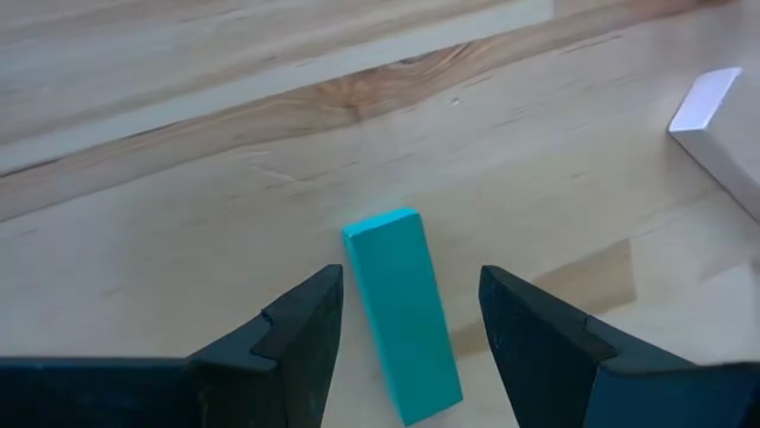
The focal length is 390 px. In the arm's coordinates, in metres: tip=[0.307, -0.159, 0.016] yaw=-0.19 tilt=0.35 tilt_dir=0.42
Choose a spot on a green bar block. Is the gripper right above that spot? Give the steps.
Green bar block: at (401, 312)
Spot straight below the gripper: (398, 268)
Gap right in the picture ≈ 0.001 m
Gap up in the picture ≈ -0.015 m
Picture right, in the arm's axes = (cos(yaw), sin(yaw)) = (cos(-0.19), sin(-0.19)) = (0.982, -0.189)
Picture up, in the arm's axes = (-sin(yaw), cos(yaw)) = (0.189, 0.982)
Move = gap right × picture right + gap up × picture up = 0.001 × (0.982, -0.189) + (-0.015) × (0.189, 0.982) = (-0.002, -0.015) m
New position = tip + move = (0.307, -0.159) + (-0.002, -0.015) = (0.305, -0.174) m
Distance to move = √((-0.002)² + (-0.015)²) = 0.015 m
Lined up (within 0.02 m)? 0.015 < 0.02, so yes
